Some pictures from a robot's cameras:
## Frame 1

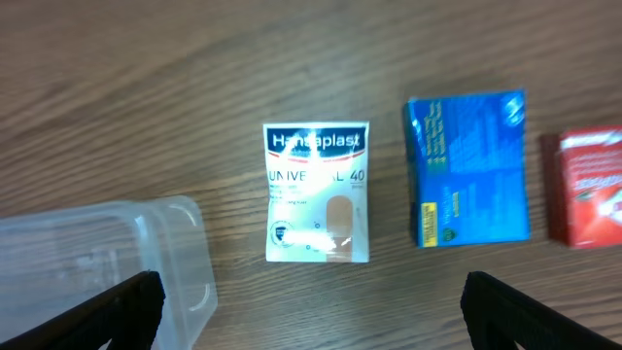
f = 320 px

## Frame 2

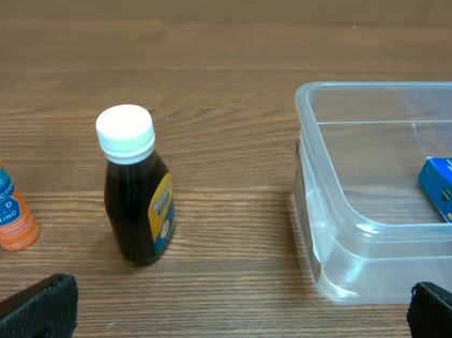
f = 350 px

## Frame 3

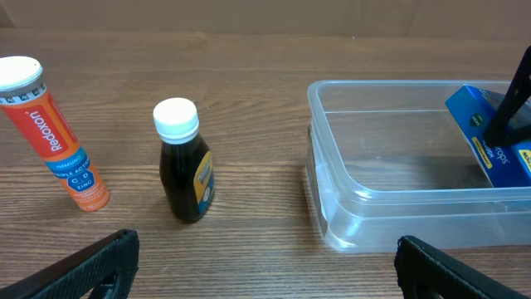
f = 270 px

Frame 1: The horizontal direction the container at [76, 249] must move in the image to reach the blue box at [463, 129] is right.
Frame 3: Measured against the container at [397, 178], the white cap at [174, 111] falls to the left in the image.
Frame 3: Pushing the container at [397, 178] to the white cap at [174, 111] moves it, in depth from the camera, closer
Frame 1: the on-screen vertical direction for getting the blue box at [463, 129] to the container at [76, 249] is down
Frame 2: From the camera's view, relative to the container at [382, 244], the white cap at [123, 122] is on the left.
